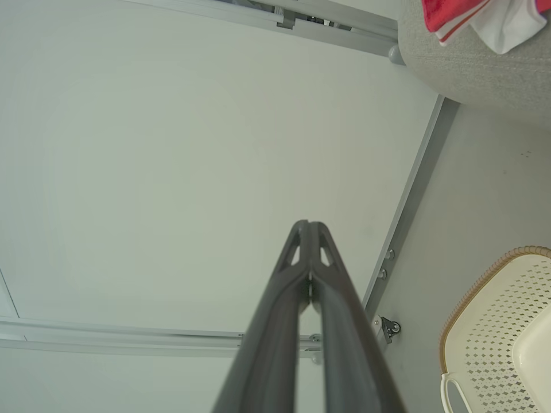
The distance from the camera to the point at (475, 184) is 0.607 m.
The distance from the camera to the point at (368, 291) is 0.964 m.
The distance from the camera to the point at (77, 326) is 0.990 m.
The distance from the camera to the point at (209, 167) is 0.753 m.
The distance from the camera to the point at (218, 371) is 0.860 m.
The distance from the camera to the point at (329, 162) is 0.745 m.
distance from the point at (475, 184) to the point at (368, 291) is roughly 0.519 m
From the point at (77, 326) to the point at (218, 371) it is 0.526 m.
